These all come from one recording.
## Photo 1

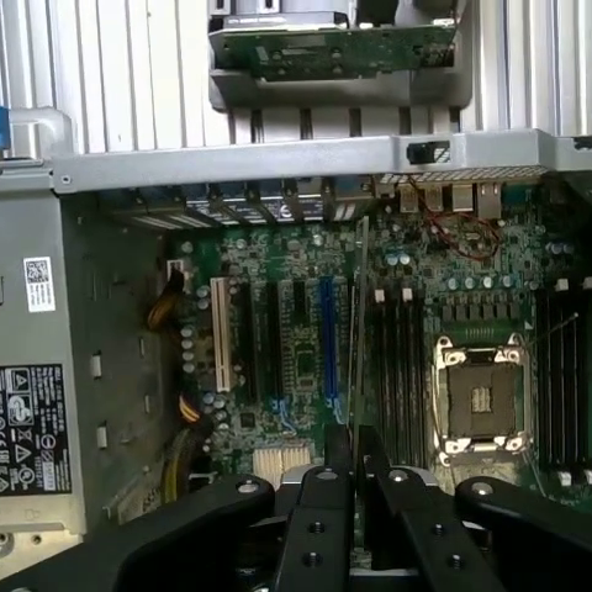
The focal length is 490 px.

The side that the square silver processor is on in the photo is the right.
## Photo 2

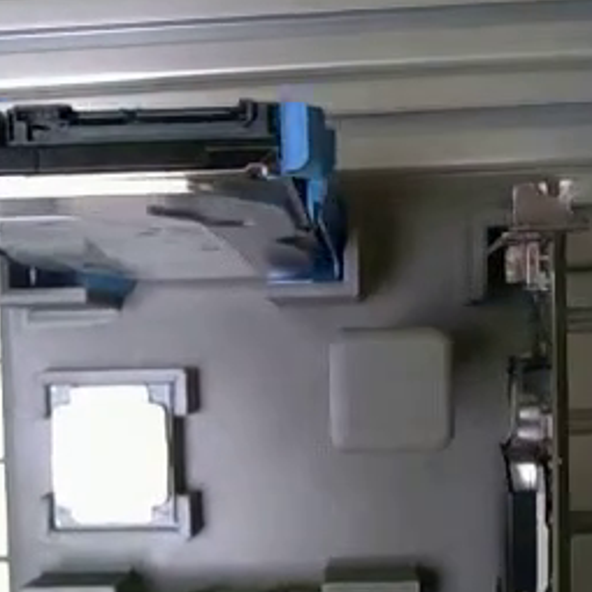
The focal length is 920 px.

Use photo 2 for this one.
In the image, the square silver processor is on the left.
